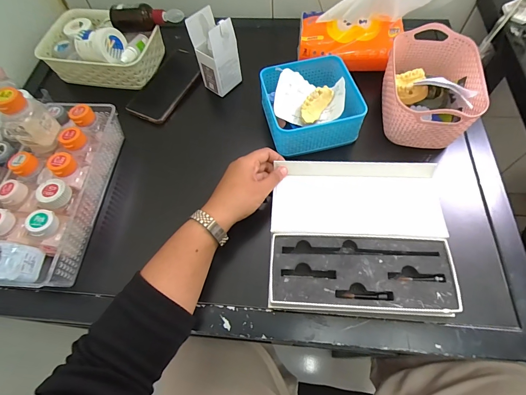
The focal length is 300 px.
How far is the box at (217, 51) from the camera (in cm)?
49.4
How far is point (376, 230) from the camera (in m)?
0.367
